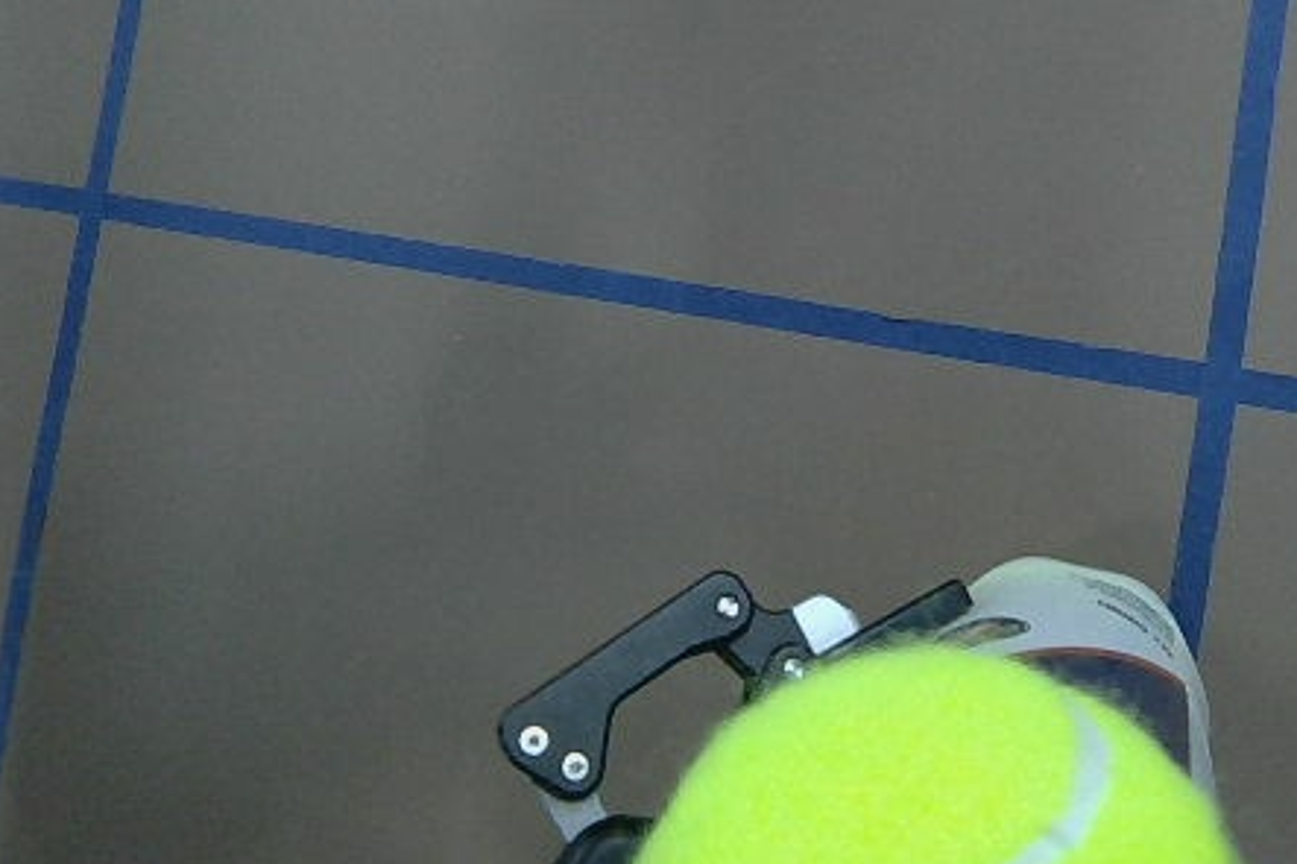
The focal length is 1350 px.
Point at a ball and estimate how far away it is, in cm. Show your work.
Pixel: (929, 824)
Edges: (654, 825), (1222, 825)
Apparent size = 1222 - 654 = 568 px
Actual size ≈ 5.5 cm
Depth = focal length · actual size / apparent size = 1350 · 5.5 / 568 = 13.1 cm
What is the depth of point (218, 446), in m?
0.47
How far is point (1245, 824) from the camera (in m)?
0.37
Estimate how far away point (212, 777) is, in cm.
46.3
